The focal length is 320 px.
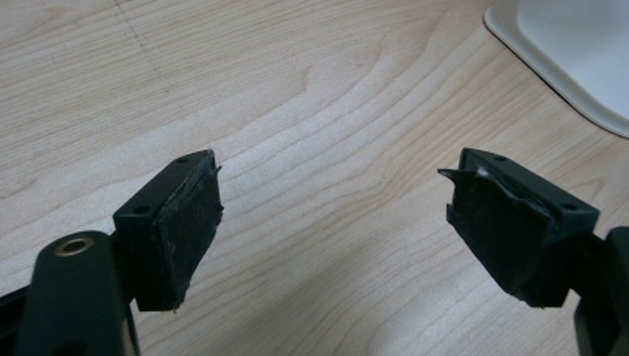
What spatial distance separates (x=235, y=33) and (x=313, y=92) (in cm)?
5.9

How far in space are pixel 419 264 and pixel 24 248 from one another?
15.8cm

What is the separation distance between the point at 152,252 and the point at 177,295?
0.013 meters

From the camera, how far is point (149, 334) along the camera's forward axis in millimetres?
116

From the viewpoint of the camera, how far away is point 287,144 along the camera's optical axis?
15.6cm

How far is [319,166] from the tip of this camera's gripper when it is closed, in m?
0.045

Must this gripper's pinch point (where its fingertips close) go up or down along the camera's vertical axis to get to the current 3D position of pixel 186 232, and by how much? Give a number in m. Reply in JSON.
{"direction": "down", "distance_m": 0.018}

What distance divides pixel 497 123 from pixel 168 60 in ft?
0.595

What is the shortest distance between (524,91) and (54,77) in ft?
0.834

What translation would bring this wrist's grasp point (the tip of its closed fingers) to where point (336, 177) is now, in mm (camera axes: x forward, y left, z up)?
(44, -5, -4)

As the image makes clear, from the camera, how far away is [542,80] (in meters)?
0.195

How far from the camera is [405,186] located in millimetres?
154

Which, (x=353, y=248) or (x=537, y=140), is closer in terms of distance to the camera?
(x=353, y=248)

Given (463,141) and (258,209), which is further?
(463,141)

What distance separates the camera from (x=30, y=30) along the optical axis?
166mm

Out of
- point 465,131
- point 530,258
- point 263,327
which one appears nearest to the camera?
point 530,258

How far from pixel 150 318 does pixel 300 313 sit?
0.182ft

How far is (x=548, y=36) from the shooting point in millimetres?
195

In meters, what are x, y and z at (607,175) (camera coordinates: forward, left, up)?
(0.171, -0.157, 0.001)

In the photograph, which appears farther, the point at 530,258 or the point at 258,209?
the point at 258,209

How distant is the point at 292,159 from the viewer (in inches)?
6.02

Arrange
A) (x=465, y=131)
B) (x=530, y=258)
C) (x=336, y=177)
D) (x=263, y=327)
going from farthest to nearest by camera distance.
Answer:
(x=465, y=131)
(x=336, y=177)
(x=263, y=327)
(x=530, y=258)

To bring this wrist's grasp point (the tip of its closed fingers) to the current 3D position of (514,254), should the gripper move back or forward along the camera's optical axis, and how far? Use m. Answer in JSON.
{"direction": "back", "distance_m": 0.028}

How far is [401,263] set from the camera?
138mm

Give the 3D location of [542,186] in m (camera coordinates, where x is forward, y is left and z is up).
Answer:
(0.077, -0.055, -0.002)

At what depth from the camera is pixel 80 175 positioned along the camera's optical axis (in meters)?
0.138

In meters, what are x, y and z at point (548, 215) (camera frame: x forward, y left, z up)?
(0.070, -0.051, -0.008)
